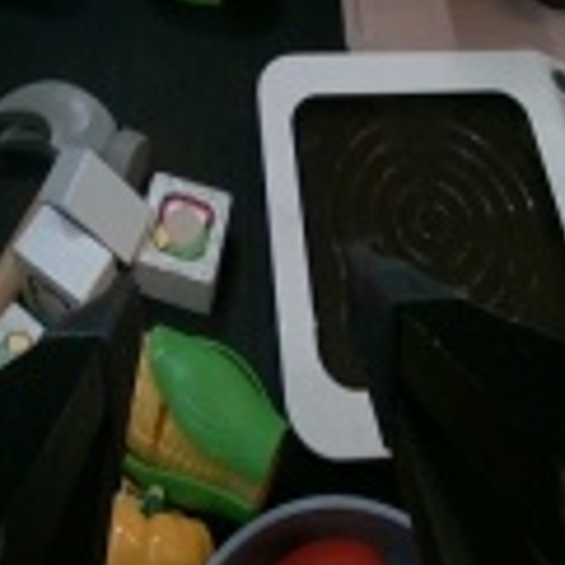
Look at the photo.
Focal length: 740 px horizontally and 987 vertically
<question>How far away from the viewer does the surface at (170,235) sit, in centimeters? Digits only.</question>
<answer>32.1</answer>
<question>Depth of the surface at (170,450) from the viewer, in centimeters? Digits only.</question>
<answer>27.6</answer>
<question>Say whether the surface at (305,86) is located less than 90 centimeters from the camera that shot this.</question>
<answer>yep</answer>
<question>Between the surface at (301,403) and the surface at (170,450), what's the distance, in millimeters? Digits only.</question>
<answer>55</answer>
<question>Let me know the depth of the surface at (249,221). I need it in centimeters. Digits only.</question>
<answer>36.0</answer>
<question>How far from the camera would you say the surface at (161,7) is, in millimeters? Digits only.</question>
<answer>419</answer>
